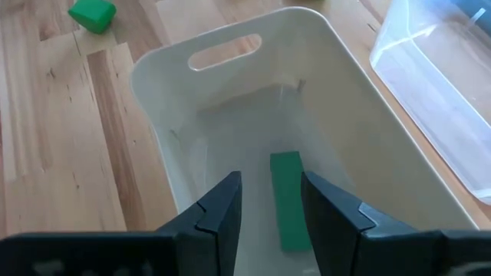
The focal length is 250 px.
To point right at the white tray at [160, 69], I need to shift 7.3 centimetres to the left and 4.0 centimetres up.
Along where the gripper points, the separation between its tips and the white tray at [160, 69] is 8.3 centimetres.
